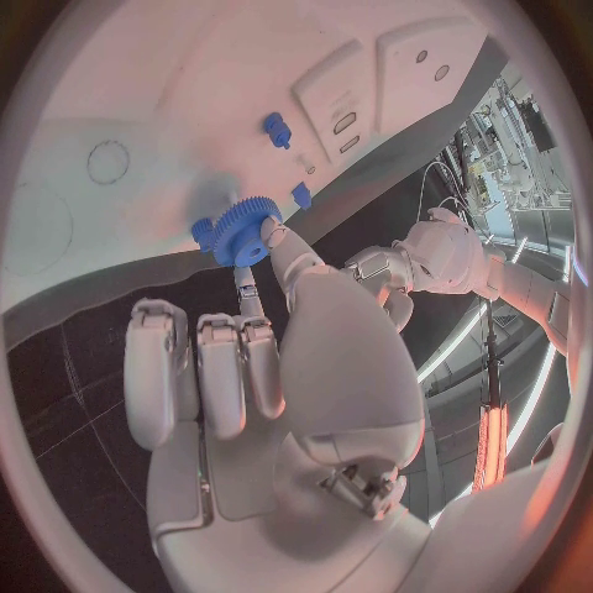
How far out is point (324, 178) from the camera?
0.714 feet

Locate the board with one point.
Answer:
[111,87]

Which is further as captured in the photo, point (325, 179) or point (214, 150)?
point (325, 179)

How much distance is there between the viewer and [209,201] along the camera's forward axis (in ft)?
0.427

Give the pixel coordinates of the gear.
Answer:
(237, 234)

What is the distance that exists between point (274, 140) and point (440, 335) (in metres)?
1.565

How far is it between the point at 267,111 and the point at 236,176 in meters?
0.053

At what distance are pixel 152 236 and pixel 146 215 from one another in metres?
0.026

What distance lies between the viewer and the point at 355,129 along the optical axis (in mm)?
126

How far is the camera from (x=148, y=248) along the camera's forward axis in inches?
4.71

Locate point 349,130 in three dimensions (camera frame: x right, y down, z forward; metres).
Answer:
(0.055, -0.127, 0.125)

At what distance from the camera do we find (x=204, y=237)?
0.141 metres

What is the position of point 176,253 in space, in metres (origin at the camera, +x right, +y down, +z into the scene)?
(-0.131, -0.038, 0.160)

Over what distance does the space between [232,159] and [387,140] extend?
221 millimetres

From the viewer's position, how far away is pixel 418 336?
1.002 m

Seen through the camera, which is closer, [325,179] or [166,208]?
[166,208]

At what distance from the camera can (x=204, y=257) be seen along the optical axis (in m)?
0.219

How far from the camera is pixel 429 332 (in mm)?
1006

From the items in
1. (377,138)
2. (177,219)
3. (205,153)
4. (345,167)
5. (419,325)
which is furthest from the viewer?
(419,325)
